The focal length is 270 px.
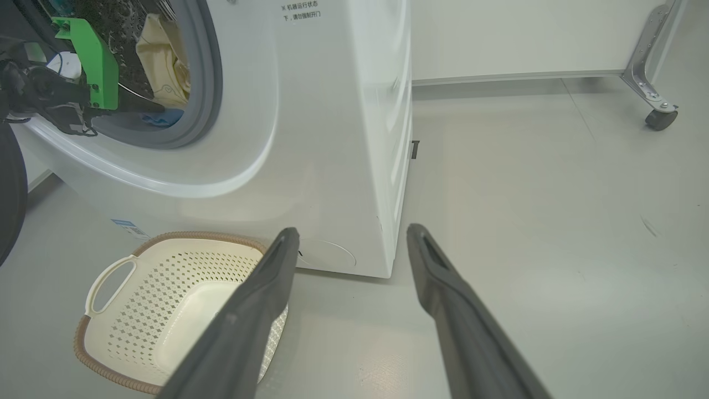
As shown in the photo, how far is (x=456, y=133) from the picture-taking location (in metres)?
0.788

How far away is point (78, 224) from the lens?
82.0 centimetres

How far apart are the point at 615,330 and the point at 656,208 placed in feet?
0.984

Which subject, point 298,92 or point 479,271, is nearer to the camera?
point 298,92

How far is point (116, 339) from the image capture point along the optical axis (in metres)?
0.427

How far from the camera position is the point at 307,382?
1.368 ft

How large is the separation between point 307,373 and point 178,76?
1.656ft

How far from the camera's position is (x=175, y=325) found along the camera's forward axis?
521mm

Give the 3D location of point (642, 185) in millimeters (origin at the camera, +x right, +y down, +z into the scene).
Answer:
(615, -23, 559)

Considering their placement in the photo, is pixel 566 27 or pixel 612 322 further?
pixel 566 27

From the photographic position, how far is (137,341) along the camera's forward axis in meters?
0.462

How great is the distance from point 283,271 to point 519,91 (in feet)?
3.405

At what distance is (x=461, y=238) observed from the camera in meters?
0.548

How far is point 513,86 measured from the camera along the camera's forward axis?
0.905m

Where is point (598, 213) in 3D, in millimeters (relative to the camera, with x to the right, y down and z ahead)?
(490, 34, 534)

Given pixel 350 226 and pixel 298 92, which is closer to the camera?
pixel 298 92

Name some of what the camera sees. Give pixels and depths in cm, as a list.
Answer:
- washing machine (332, 111): 24.8 cm
- castor leg (656, 105): 65.0 cm

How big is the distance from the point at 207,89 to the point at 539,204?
628mm
